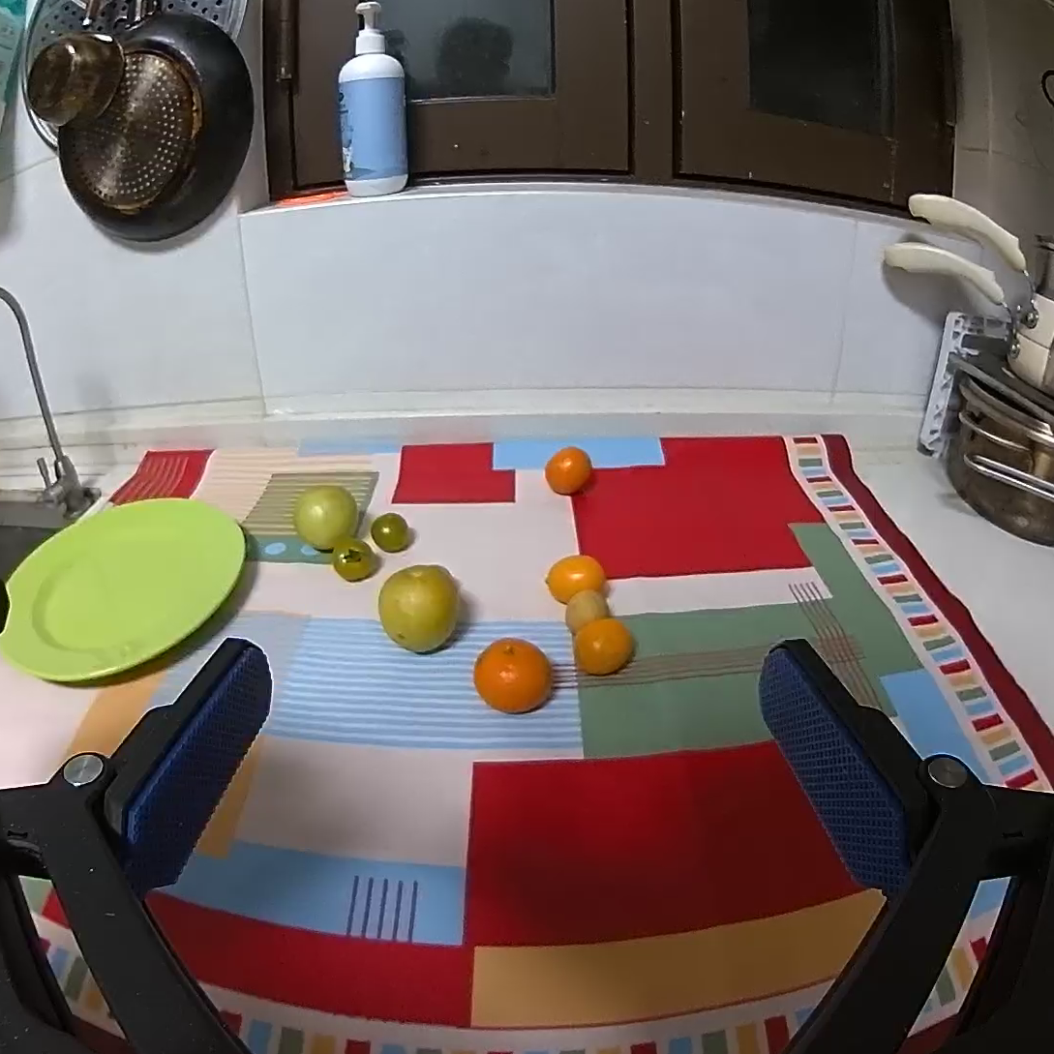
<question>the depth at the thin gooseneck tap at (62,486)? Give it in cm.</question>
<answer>49.2 centimeters.</answer>
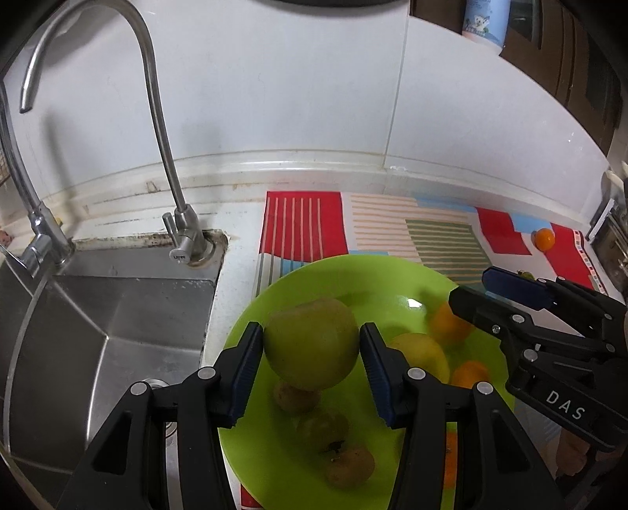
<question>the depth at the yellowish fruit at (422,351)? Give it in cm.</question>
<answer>12.0 centimeters.</answer>
